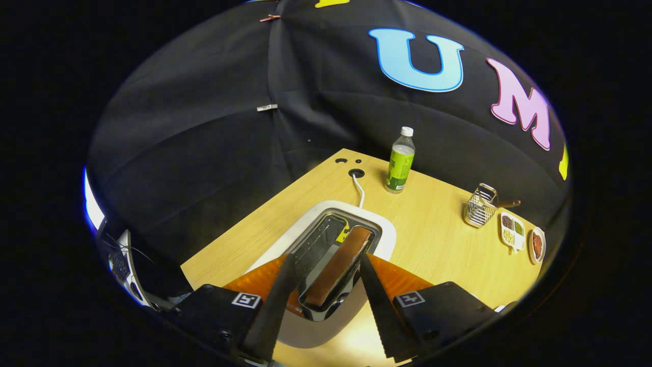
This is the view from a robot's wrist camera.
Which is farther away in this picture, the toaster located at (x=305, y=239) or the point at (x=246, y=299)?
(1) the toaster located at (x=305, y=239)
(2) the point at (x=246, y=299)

1

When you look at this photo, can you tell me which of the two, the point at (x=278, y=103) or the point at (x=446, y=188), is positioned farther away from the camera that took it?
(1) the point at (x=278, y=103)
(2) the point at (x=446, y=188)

1

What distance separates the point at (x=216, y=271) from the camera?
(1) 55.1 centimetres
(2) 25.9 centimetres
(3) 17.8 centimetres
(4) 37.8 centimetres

2

